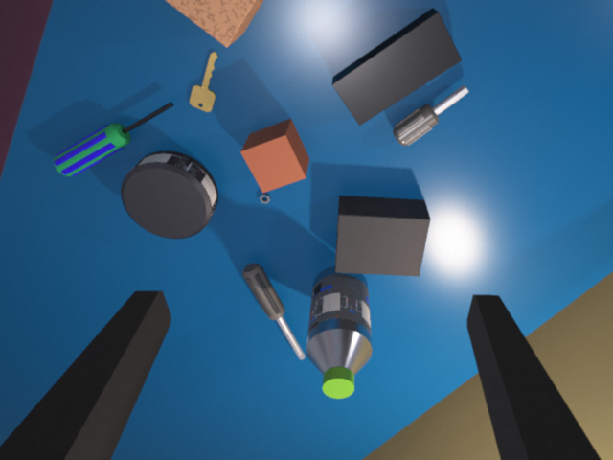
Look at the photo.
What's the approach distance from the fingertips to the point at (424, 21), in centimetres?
28 cm
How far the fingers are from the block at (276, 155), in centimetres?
27 cm
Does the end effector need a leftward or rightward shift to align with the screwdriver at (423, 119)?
right
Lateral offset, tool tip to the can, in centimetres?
17 cm to the left
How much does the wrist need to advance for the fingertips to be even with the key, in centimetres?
30 cm
